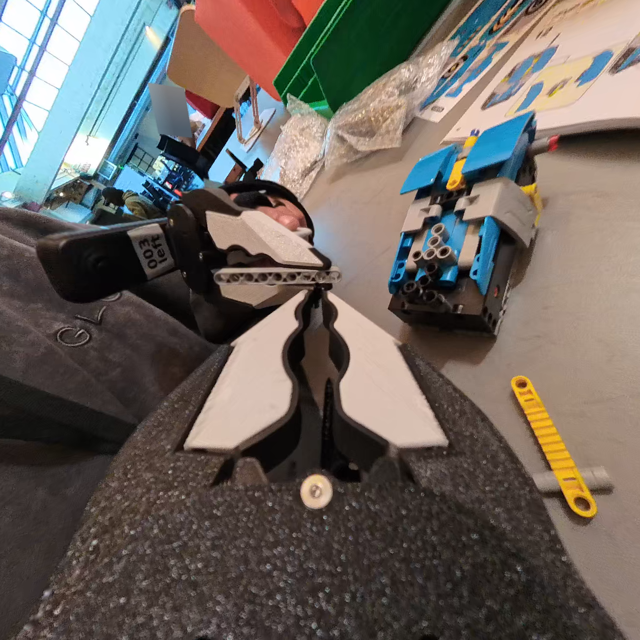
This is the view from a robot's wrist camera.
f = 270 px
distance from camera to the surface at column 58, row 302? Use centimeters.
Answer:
23.1 cm
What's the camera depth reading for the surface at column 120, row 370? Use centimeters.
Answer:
23.1 cm
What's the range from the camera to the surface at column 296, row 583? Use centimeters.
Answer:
4.1 cm
